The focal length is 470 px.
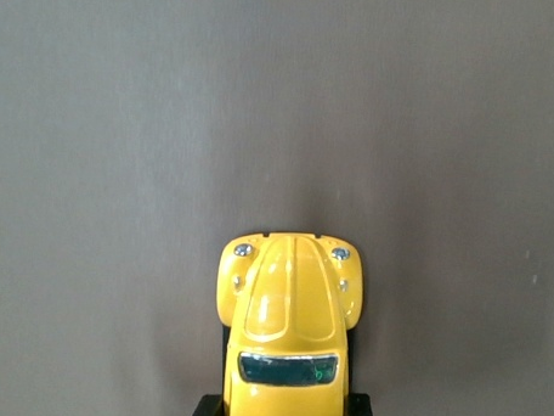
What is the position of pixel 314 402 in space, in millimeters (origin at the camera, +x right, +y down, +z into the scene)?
(11, 56, 131)

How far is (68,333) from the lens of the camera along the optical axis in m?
0.17

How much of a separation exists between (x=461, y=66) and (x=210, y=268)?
0.11 meters

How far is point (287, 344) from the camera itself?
5.21 inches

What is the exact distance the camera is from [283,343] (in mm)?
132

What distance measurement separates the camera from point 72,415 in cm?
17.1

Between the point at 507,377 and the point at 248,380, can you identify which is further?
the point at 507,377

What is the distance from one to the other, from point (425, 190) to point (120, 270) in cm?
11.0

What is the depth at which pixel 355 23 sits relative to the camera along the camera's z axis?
0.16 meters

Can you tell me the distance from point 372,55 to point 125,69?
82 millimetres

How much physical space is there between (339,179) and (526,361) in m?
0.10

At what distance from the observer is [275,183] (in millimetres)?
163

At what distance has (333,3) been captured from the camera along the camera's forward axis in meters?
0.16

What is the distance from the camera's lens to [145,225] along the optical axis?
0.17 m

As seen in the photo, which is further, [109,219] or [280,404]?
[109,219]

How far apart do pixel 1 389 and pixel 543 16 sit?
0.756 ft

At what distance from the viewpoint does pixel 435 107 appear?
16.0 cm

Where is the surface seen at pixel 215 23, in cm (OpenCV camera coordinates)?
(-2.0, -6.1, 16.2)

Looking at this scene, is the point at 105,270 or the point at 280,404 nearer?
the point at 280,404

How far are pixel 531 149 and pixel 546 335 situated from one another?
0.07 metres

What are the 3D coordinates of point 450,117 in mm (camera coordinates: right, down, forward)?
(60, -31, 160)
